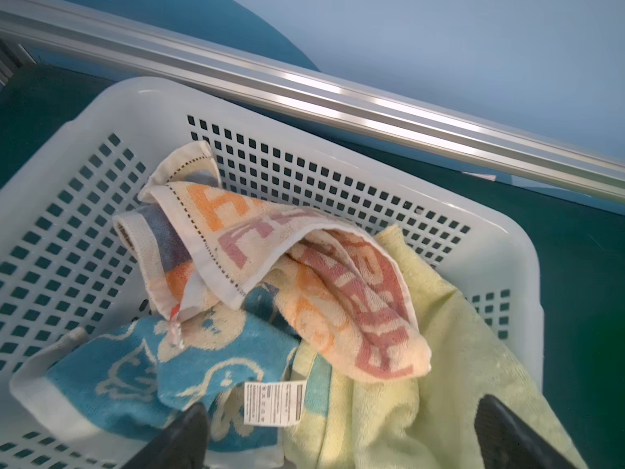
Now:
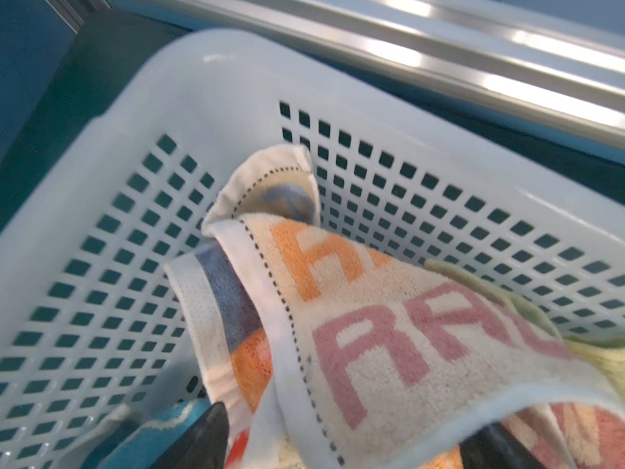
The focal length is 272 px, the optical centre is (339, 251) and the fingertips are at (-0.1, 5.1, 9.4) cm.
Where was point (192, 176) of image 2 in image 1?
[130, 162]
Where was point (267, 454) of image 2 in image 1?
[197, 302]
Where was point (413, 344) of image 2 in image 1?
[269, 224]
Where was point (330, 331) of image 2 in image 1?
[227, 235]
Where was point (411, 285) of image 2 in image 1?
[276, 211]
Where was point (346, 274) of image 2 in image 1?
[238, 212]
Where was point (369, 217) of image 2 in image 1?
[255, 187]
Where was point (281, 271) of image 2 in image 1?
[196, 213]
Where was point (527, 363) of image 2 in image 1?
[320, 219]
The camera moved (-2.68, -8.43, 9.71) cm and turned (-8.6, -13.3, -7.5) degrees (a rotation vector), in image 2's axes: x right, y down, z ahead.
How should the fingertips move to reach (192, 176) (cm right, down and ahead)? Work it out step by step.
Match in image 1: (130, 162)
Lens distortion: small
Without the rotation = (130, 162) rotated by (8.6, 13.3, 7.5) degrees = (221, 108)
Shift in y = 108 - 176 = -68 px
Pixels from centre = 108 - 251 = -143 px
Depth = (focal length * move down - pixels from centre * move ahead) / shift = (272 * (-8.43) - (-143) * 9.71) / (-68) = (-2292.96 - (-1388.53)) / (-68) = -904.43 / (-68) = 13.3 cm
Right of the camera ~ -7.3 cm
Down from the camera ~ -3.4 cm
Offset = (right, down, depth) - fingertips = (-7.3, -3.4, 13.3) - (-0.1, 5.1, 9.4) = (-7.2, -8.5, 3.9) cm
Between the fingers? no
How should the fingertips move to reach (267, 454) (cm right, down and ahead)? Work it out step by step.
Match in image 1: (197, 302)
Lens distortion: small
Without the rotation = (197, 302) rotated by (8.6, 13.3, 7.5) degrees = (269, 245)
Shift in y = 245 - 454 = -209 px
Pixels from centre = 245 - 251 = -6 px
Depth = (focal length * move down - pixels from centre * move ahead) / shift = (272 * (-8.43) - (-6) * 9.71) / (-209) = (-2292.96 - (-58.26)) / (-209) = -2234.7 / (-209) = 10.7 cm
Right of the camera ~ -2.8 cm
Down from the camera ~ 7.4 cm
Offset = (right, down, depth) - fingertips = (-2.8, 7.4, 10.7) - (-0.1, 5.1, 9.4) = (-2.7, 2.3, 1.3) cm
Between the fingers? no
